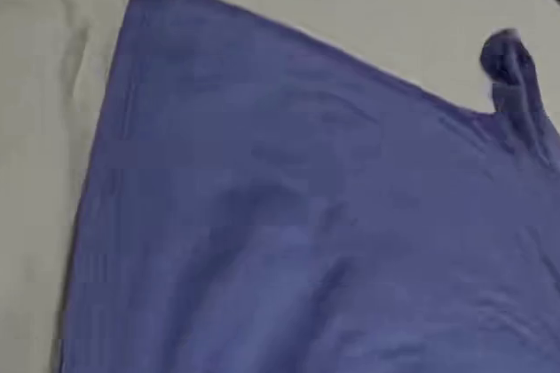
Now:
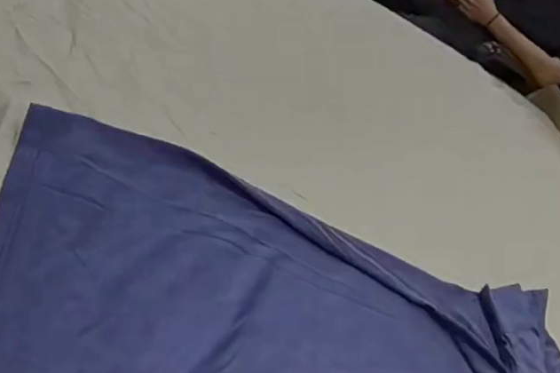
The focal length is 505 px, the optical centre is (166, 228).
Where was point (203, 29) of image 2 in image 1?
out of view
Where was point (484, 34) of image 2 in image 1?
out of view
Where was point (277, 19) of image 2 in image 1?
out of view
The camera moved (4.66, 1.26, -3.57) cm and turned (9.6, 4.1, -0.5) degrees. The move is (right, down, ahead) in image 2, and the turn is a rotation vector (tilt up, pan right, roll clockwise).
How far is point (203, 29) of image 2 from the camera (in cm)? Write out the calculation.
In image 1: out of view, so can't triangulate
Estimated depth ≈ 57.7 cm
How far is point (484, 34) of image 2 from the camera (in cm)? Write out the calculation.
In image 1: out of view, so can't triangulate
Estimated depth ≈ 118.3 cm
